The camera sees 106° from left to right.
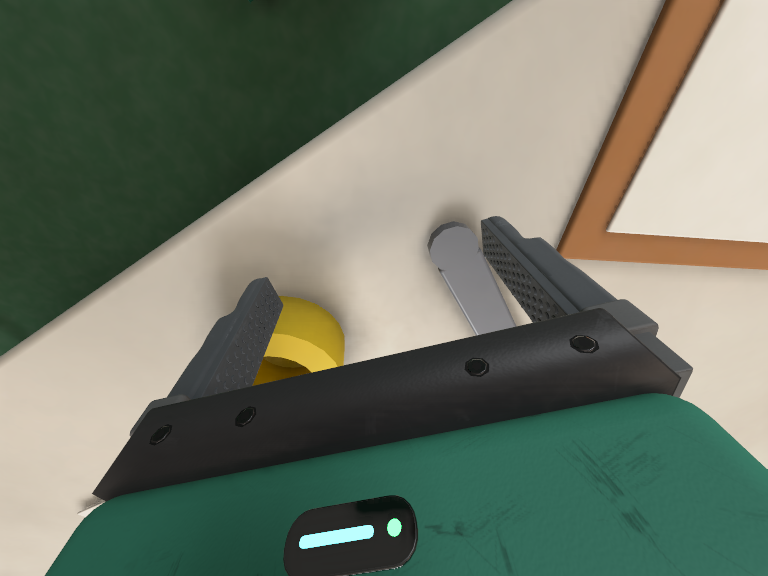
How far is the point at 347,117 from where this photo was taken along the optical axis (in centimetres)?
17.6

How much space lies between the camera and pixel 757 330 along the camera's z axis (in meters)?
0.29

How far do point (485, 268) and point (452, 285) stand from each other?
1.09 inches

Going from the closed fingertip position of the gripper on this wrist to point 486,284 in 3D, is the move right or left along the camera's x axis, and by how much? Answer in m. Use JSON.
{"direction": "right", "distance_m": 0.086}

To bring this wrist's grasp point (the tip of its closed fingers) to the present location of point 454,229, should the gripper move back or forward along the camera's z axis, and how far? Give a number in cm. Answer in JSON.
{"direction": "forward", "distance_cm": 5.1}

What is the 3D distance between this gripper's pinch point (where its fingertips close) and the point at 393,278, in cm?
8.2

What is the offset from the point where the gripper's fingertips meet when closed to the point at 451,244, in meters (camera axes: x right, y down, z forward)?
(0.053, -0.020, 0.058)

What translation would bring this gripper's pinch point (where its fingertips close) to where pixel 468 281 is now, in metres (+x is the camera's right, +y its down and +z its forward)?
(0.071, 0.007, 0.075)

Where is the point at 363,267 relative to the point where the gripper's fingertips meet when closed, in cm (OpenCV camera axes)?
(-1.1, -0.4, 7.4)

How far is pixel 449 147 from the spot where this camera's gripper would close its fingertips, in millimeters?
96

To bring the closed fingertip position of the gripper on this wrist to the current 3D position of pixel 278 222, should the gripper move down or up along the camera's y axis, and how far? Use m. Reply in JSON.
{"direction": "up", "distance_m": 0.034}

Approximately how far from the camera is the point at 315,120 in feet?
2.76

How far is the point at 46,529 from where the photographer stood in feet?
1.39

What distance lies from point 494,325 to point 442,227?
4.10 inches

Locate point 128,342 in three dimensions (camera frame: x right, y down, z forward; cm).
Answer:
(-22.0, 4.7, 25.1)

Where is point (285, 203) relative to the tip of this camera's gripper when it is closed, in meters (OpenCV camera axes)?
(-0.062, -0.045, 0.044)

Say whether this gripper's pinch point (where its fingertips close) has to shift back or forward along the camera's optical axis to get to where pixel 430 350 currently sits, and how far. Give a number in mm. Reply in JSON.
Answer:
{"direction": "back", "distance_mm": 87}

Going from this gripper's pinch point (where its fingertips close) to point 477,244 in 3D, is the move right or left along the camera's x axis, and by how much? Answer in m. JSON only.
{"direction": "right", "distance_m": 0.072}

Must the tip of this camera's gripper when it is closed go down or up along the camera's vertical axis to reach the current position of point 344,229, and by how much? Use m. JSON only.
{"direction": "up", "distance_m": 0.030}
